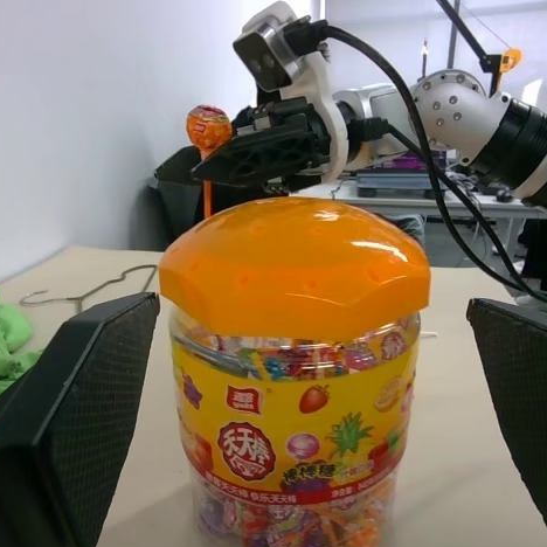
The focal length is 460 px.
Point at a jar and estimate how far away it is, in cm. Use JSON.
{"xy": [297, 292], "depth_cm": 19.4}
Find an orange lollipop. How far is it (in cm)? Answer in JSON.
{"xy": [208, 123], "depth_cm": 25.4}
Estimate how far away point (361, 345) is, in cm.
19.8
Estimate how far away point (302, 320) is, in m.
0.20
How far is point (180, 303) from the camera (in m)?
0.22
